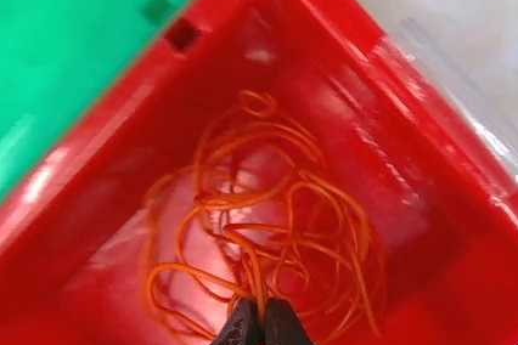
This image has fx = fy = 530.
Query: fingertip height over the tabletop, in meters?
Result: 0.061
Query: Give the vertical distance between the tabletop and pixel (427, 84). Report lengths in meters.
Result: 0.079
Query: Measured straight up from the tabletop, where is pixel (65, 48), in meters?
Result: 0.000
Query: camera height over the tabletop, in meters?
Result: 0.204
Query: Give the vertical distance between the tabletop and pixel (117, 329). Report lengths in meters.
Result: 0.000
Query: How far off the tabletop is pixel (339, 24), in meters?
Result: 0.079
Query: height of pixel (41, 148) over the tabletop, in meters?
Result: 0.077
